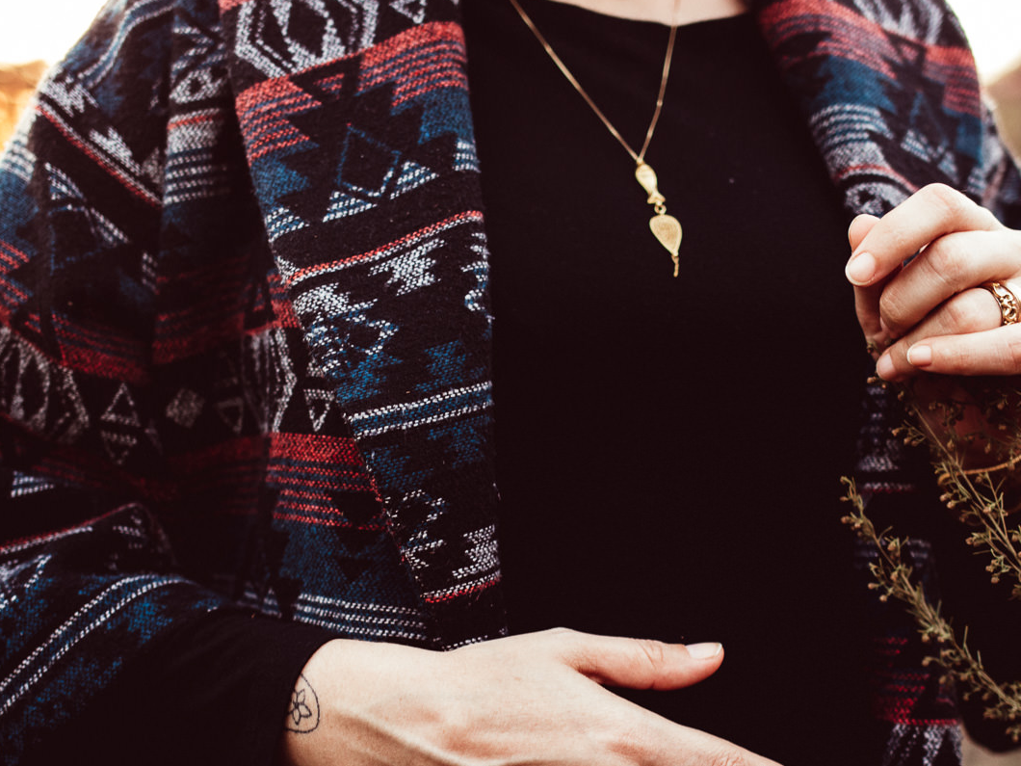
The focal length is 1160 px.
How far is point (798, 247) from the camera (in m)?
0.458
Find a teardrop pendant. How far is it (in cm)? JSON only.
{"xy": [660, 220], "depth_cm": 44.4}
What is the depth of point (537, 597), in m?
0.413
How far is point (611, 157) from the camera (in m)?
0.458
